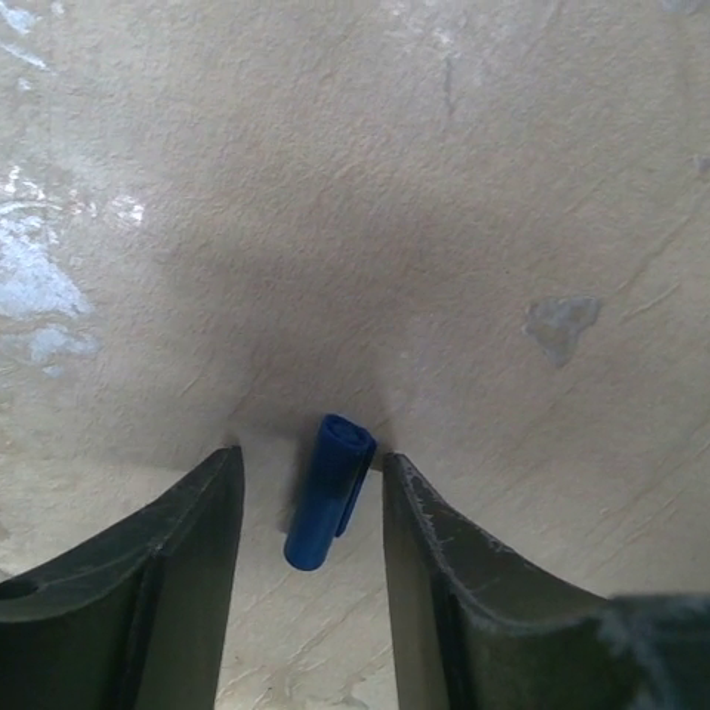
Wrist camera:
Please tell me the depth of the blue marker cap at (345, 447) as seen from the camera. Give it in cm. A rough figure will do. Close to 14 centimeters.
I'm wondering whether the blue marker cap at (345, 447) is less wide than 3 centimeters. yes
